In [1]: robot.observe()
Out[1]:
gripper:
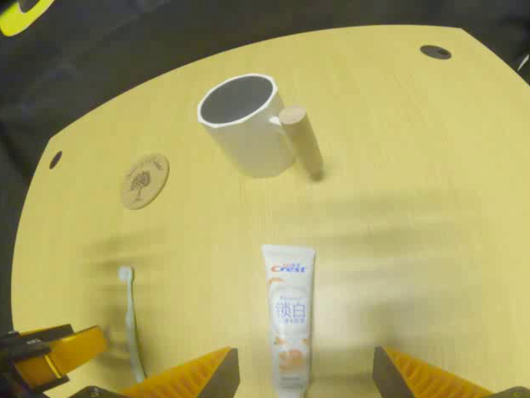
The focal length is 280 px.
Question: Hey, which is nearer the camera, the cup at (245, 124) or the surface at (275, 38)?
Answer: the cup at (245, 124)

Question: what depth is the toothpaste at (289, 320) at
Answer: 203 millimetres

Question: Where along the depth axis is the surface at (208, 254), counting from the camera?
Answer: 280 millimetres

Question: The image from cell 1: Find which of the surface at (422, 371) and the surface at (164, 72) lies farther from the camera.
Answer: the surface at (164, 72)

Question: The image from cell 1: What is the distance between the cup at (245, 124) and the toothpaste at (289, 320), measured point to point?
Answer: 192 millimetres

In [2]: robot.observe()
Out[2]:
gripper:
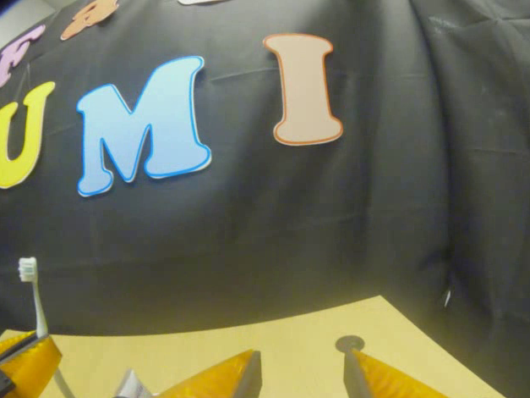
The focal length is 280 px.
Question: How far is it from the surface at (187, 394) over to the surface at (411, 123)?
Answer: 669 millimetres

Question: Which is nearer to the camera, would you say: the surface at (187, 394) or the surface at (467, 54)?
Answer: the surface at (187, 394)

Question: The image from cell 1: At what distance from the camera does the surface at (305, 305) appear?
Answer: 212 millimetres

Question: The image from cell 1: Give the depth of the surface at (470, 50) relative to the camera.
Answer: 322 millimetres

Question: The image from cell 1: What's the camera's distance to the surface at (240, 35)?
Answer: 483 millimetres

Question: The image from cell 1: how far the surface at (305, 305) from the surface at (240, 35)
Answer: 574 millimetres

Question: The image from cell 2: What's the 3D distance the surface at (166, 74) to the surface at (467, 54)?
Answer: 705 millimetres

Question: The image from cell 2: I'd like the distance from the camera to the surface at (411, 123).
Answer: 551 millimetres

